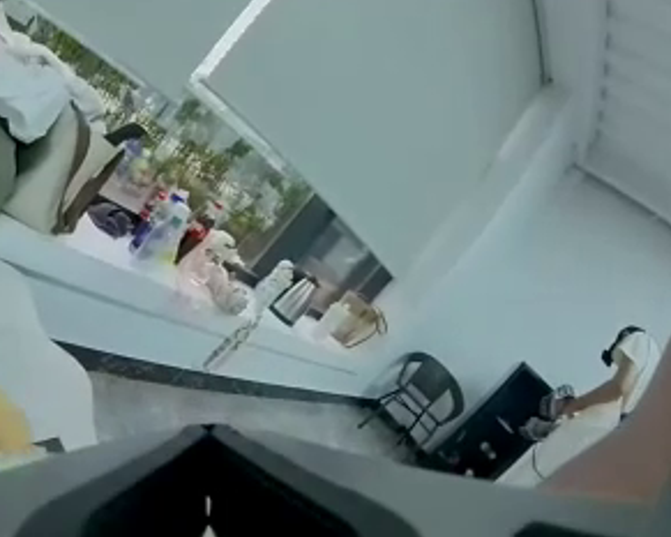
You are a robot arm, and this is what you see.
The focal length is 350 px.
Prompt: how far away is the spot at column 483, row 323 from the camera in this shot
I need it in centimeters.
Response: roughly 308.2cm

Prompt: Quick one: depth of the spot at column 58, row 215 (centimeters)?
Response: roughly 53.8cm

Prompt: Compared with the spot at column 240, row 236, is the spot at column 148, row 342 closer to the camera?
Response: yes

